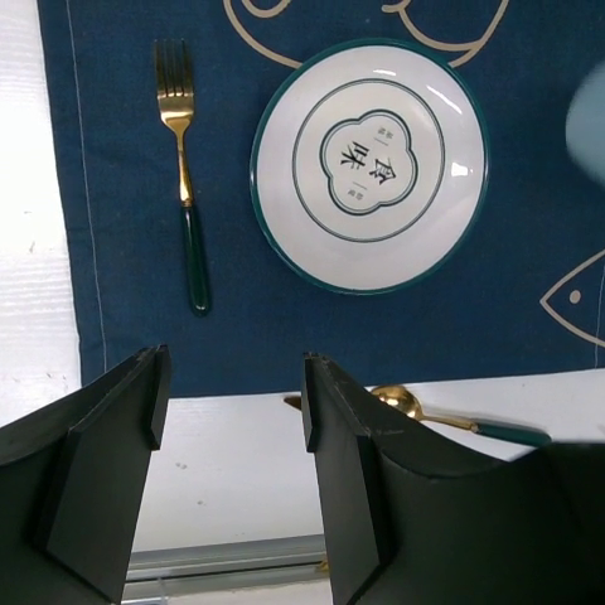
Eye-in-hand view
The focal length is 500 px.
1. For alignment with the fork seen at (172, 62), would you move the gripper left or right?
Left.
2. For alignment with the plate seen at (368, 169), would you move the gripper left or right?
Right.
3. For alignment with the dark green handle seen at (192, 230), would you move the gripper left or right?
Left.
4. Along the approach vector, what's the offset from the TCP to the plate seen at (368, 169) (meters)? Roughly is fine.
0.23 m.
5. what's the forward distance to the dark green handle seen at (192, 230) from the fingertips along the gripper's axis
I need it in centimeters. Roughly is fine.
19 cm.
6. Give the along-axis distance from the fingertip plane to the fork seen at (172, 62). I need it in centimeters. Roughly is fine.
26 cm.
